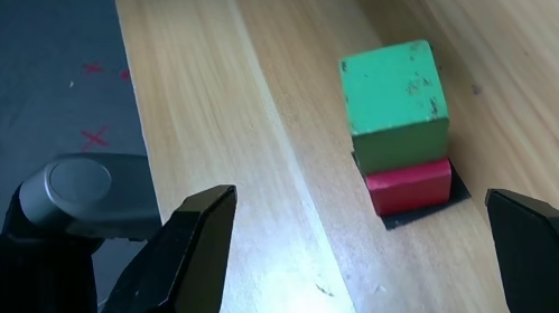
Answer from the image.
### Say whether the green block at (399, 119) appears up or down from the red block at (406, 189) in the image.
up

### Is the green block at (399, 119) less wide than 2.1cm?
no

